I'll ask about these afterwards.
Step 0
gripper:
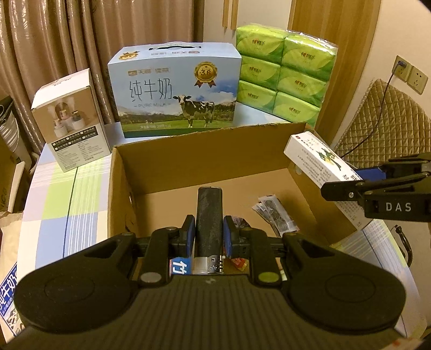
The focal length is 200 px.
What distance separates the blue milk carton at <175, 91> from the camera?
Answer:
approx. 393 millimeters
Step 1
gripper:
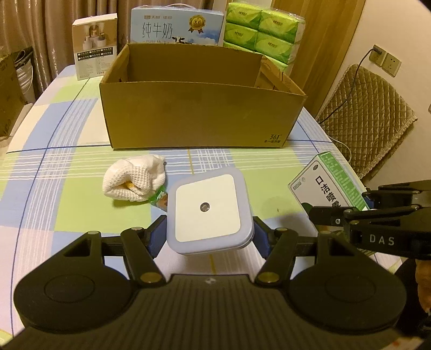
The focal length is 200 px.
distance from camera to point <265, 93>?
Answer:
approx. 288 millimeters
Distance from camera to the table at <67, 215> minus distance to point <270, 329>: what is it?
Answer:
approx. 192 millimeters
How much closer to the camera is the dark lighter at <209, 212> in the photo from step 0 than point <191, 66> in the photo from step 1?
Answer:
269 millimeters
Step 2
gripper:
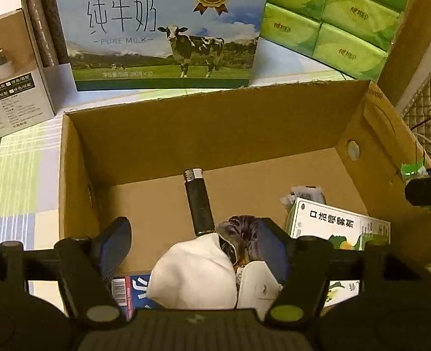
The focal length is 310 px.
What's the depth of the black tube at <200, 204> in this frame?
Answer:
approx. 354 millimeters
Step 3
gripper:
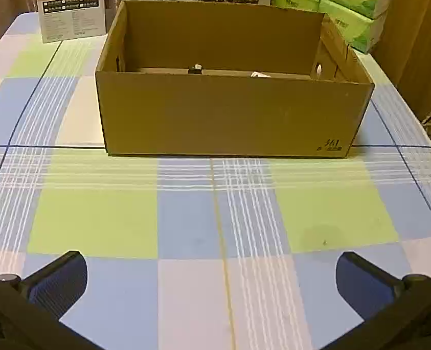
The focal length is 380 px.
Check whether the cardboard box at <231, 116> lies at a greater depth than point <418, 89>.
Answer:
no
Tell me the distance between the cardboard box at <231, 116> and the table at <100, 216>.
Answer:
approx. 194 millimeters
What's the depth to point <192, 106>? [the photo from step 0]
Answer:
approx. 425 millimeters
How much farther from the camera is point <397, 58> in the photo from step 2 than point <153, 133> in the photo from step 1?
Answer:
452 millimeters
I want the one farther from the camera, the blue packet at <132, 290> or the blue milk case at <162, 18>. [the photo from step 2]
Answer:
the blue milk case
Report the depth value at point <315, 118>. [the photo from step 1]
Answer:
approx. 1047 millimeters
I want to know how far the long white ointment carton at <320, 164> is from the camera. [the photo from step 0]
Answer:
approx. 181 millimeters
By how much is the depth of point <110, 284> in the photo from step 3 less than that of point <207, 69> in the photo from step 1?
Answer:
79 millimeters
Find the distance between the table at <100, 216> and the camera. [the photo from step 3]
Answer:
approx. 425 millimeters
